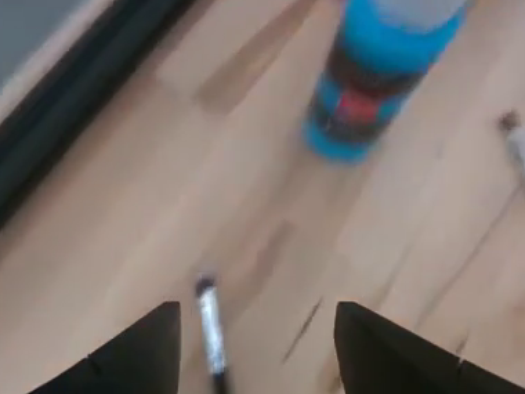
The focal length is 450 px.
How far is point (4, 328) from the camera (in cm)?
17.0
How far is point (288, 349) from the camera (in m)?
0.17
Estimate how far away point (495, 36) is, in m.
0.21
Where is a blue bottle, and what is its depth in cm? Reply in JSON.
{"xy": [404, 18], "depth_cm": 12.4}
